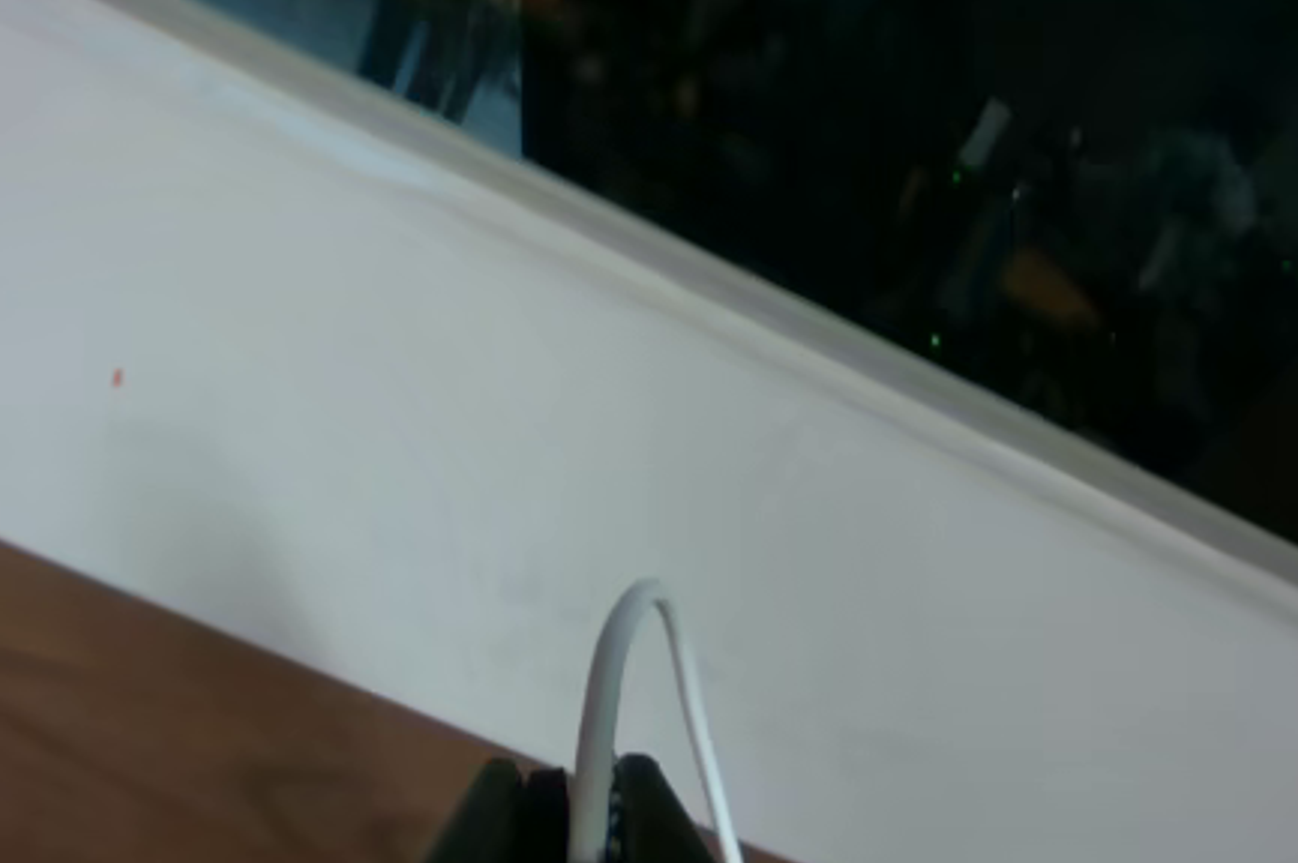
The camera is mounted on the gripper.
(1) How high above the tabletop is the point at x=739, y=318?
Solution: 37.6 cm.
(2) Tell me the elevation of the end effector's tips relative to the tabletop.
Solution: 48.0 cm.
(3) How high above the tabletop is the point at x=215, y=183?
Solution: 31.8 cm.
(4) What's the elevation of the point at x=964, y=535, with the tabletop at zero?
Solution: 31.9 cm.
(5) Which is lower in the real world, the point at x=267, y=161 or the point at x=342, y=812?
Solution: The point at x=342, y=812.
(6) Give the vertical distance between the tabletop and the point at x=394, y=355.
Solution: 27.0 cm.
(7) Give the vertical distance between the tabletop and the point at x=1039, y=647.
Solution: 27.0 cm.
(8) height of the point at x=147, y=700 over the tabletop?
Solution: 0.0 cm.
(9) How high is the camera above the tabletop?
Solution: 55.6 cm.
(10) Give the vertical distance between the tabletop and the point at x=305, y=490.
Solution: 15.4 cm.
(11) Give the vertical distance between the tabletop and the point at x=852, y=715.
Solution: 16.1 cm.
